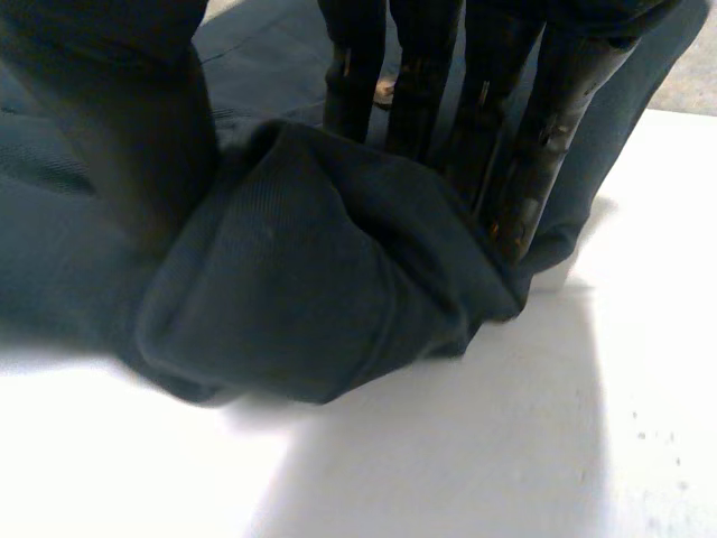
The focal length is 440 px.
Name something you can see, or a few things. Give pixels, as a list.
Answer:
- table (504, 450)
- dark cloth (315, 281)

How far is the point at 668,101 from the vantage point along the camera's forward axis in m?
0.524
